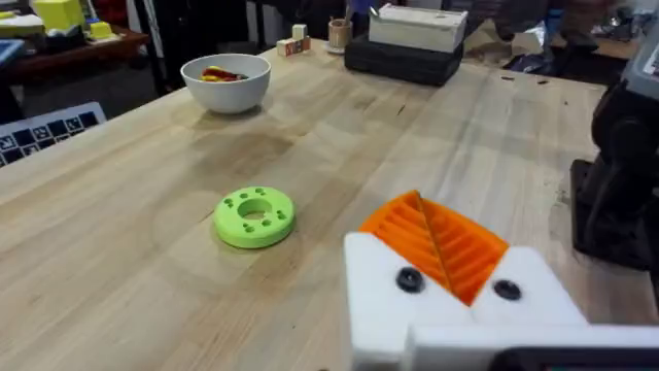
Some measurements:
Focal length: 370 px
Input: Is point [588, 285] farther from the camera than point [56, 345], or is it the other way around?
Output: Point [588, 285].
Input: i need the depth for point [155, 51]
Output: Around 265.8 cm.
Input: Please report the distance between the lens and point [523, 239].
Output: Around 41.6 cm.
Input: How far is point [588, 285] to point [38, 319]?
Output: Around 50.5 cm.
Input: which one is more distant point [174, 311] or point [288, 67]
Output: Point [288, 67].
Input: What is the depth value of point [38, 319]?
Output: Around 32.3 cm.
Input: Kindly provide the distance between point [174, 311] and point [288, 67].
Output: Around 66.8 cm.
